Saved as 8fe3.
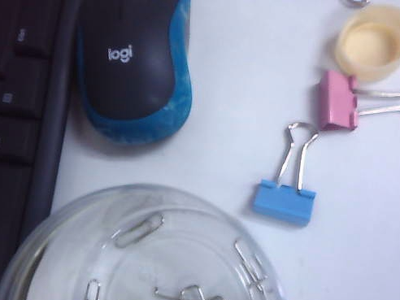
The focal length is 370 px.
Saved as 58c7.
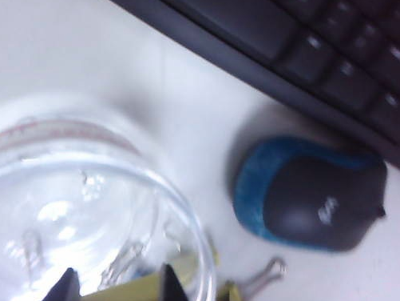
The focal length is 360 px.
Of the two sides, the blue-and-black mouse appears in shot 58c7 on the right.
